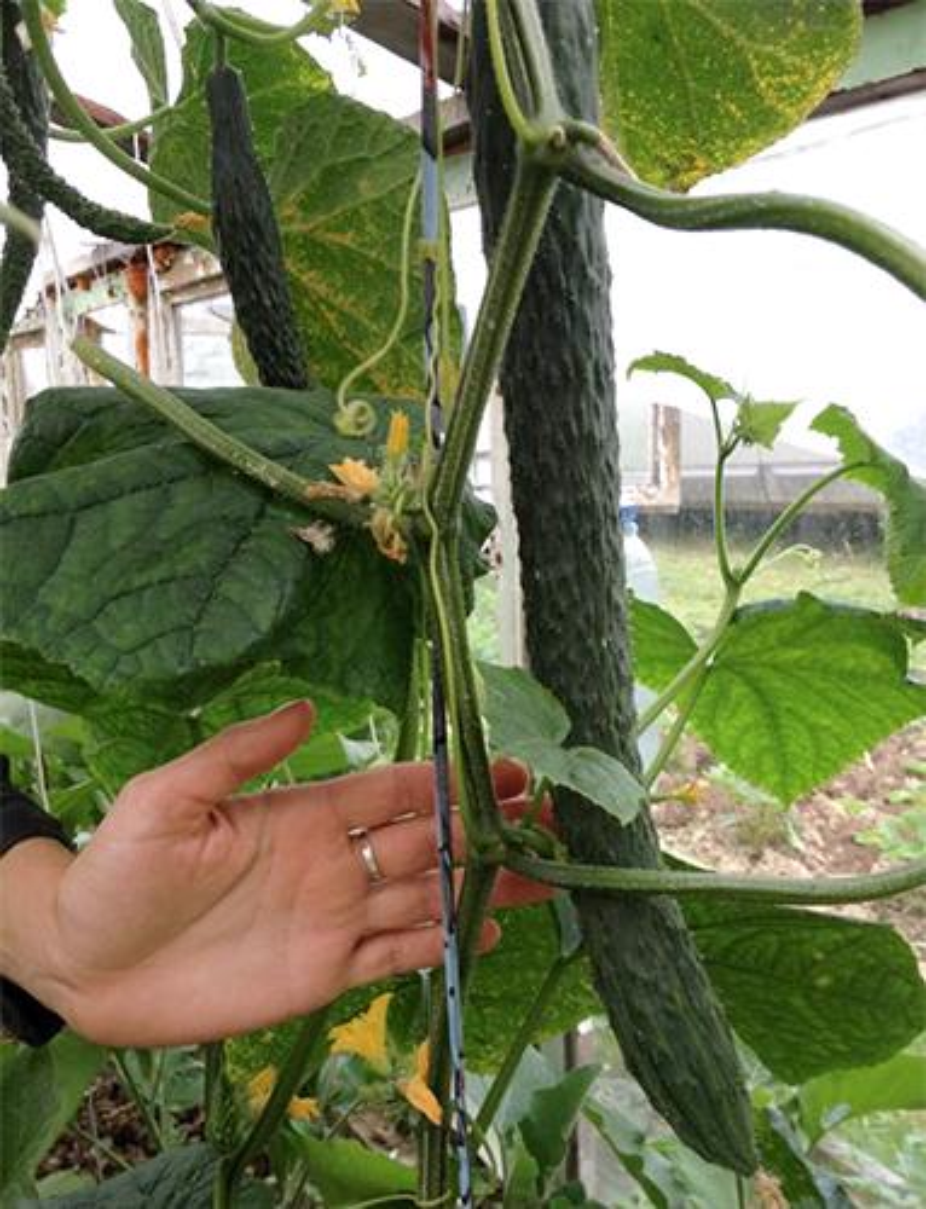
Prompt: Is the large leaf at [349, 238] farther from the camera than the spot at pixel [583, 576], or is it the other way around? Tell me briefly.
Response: I'd go with the large leaf at [349, 238].

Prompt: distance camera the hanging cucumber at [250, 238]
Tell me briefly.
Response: I'd estimate 64.6 cm.

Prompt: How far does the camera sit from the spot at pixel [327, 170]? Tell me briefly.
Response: 74.6 cm, roughly.

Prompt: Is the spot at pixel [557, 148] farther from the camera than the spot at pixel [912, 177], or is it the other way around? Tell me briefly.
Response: The spot at pixel [912, 177] lies farther out.

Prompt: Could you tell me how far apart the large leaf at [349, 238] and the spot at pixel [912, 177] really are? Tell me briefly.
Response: approx 40.0 cm

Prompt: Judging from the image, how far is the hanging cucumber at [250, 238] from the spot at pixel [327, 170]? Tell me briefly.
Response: Approximately 11.5 cm.

